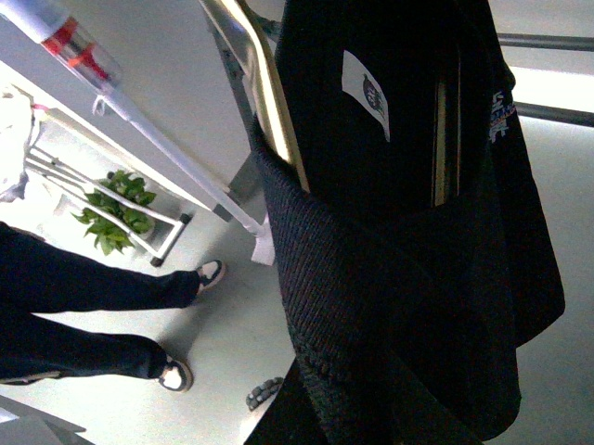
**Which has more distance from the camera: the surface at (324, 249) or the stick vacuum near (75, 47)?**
the stick vacuum near (75, 47)

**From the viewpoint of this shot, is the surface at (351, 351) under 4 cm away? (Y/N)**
N

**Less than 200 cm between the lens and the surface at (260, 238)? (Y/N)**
Y

